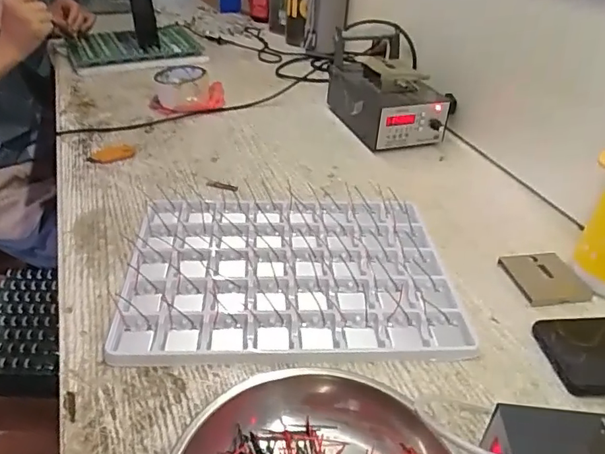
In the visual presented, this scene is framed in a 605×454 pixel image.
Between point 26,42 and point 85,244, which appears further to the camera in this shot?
point 26,42

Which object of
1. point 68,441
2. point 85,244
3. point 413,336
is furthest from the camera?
point 85,244

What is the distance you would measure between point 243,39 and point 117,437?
953 millimetres

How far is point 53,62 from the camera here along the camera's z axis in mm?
1022

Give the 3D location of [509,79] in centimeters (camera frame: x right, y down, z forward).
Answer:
(28.9, -20.7, 73.5)

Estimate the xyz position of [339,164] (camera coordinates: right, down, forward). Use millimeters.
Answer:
(50, -85, 710)

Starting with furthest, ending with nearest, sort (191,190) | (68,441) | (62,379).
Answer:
1. (191,190)
2. (62,379)
3. (68,441)

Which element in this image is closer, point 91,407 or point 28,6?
point 91,407

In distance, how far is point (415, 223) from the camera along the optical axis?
1.928ft

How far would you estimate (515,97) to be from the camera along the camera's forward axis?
29.33 inches

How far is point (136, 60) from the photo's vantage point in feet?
3.131

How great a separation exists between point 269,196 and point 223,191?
2.28 inches

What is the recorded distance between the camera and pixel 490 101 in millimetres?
782

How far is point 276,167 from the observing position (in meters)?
0.692

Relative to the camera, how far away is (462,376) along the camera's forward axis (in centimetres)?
42.9

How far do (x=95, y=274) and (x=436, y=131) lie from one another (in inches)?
19.46

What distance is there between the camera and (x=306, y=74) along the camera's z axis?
0.978 metres

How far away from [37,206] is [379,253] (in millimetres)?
723

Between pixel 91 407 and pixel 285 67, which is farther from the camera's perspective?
pixel 285 67

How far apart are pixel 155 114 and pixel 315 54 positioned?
0.396 metres

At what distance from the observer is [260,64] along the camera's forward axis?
103.6 cm

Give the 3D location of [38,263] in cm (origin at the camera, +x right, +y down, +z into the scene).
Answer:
(-50.8, 7.0, 98.4)

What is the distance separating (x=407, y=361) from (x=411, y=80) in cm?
44.9
